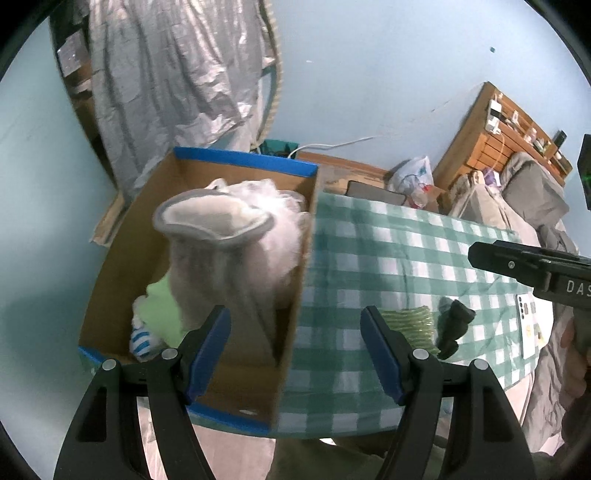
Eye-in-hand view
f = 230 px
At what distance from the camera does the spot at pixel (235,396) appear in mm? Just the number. 236
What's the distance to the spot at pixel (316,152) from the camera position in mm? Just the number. 1380
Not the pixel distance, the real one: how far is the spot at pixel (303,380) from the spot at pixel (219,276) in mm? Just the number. 190
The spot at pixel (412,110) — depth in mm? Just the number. 966
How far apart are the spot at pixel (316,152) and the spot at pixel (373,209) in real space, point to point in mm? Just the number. 1129
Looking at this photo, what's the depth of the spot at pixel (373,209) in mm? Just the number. 396
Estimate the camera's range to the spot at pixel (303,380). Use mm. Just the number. 258
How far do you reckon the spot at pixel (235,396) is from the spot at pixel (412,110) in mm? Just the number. 1412
